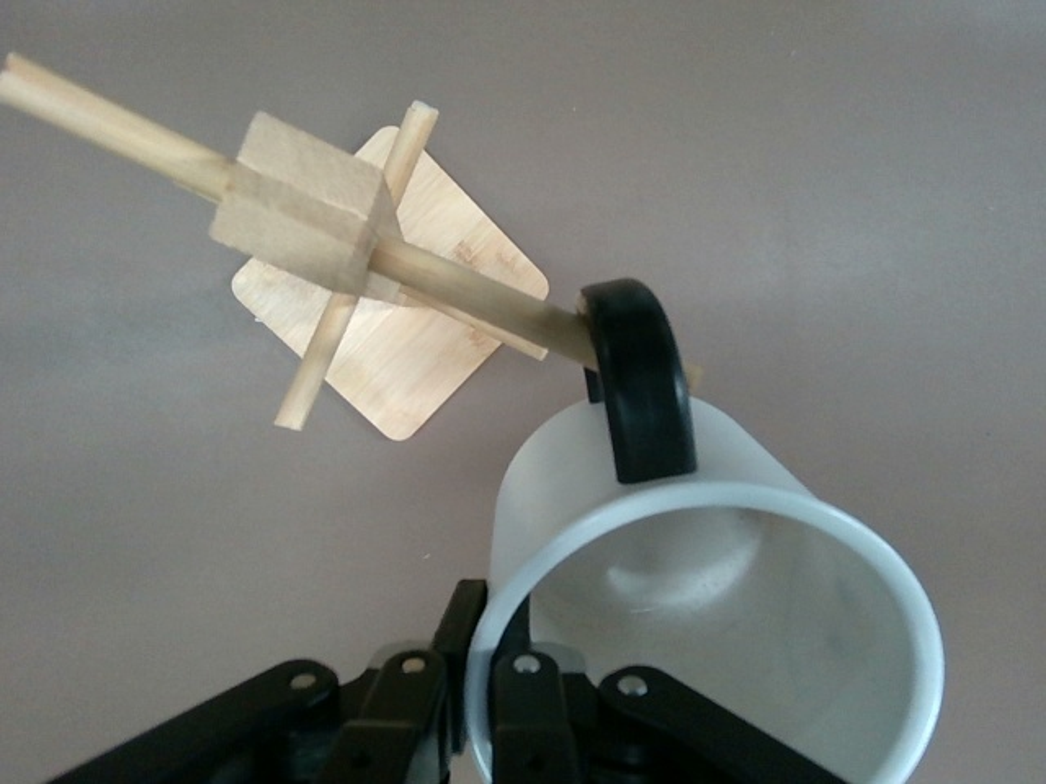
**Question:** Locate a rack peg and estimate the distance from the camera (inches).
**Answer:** column 474, row 302, 6.5 inches

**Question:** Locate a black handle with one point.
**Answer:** column 638, row 376

